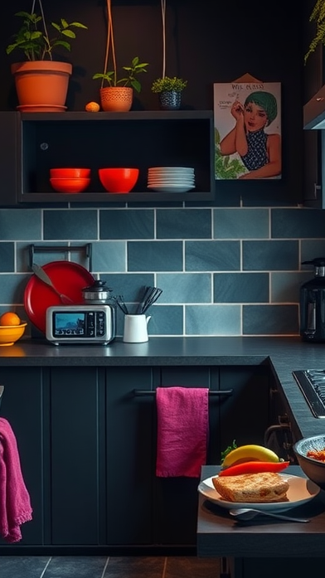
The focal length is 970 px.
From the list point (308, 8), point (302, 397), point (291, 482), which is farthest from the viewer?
point (308, 8)

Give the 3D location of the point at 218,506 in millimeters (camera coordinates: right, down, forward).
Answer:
(107, 414, 1869)

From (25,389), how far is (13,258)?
0.76m

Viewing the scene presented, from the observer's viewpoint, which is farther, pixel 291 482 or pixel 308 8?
pixel 308 8

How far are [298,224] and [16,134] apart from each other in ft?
4.30

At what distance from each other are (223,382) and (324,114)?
1538 millimetres

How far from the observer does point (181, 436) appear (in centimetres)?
385

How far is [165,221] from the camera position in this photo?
4.38 meters

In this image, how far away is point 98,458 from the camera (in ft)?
12.9

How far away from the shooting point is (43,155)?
440 centimetres

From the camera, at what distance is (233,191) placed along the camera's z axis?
436 cm

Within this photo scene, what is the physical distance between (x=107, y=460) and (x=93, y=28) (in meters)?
1.91

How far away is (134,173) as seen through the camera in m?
4.16

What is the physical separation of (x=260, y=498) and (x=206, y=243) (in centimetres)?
264

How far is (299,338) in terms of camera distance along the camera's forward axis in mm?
4304

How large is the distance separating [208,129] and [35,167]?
0.81 meters

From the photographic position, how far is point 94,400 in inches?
154

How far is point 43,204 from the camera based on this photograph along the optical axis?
14.4ft

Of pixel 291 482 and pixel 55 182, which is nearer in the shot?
pixel 291 482

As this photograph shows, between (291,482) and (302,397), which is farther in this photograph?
(302,397)

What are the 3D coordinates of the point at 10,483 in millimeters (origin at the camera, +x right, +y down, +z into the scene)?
(-505, 646, 3267)

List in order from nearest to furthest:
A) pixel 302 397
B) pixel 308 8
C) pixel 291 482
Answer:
pixel 291 482 → pixel 302 397 → pixel 308 8

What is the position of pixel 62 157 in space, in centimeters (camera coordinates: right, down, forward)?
(-45, -60, 440)
